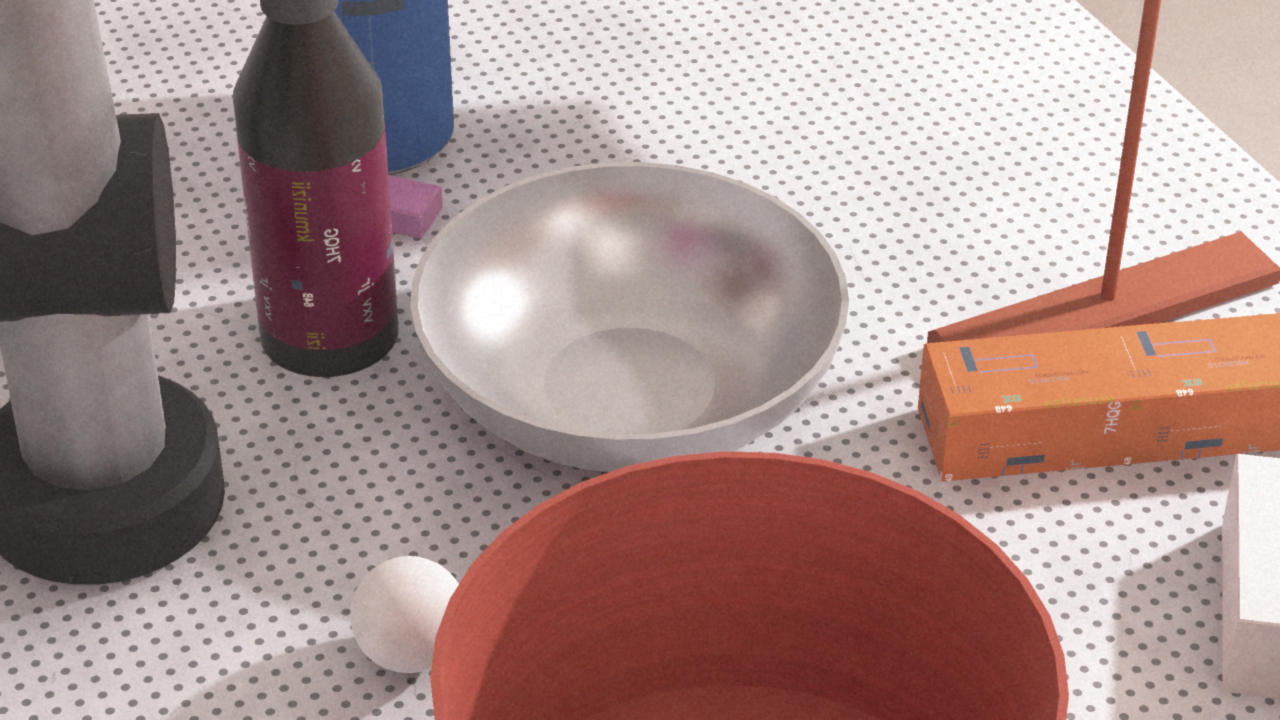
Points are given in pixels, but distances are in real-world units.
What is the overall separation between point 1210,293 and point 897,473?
17.5 cm

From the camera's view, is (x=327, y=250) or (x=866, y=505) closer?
(x=866, y=505)

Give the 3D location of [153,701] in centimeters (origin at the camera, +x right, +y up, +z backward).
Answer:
(-17.8, -12.5, -98.9)

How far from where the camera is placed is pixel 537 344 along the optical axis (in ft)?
3.73

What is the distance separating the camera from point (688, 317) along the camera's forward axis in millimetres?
1149

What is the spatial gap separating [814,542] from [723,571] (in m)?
0.04

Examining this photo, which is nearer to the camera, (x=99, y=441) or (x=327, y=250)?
(x=99, y=441)

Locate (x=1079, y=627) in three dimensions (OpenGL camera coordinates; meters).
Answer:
(0.166, -0.101, -1.020)

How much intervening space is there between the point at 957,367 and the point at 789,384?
0.226 feet

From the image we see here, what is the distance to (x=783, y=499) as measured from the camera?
932 mm

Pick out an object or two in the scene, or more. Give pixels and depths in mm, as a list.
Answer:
- bowl (629,312): 1152 mm

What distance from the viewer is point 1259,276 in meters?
1.17

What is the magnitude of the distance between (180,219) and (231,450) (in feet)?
0.52

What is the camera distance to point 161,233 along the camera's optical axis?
962mm

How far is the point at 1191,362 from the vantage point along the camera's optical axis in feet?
3.55

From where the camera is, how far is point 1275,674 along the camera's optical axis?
98.4cm

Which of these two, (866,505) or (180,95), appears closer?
(866,505)

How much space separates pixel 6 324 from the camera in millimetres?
980
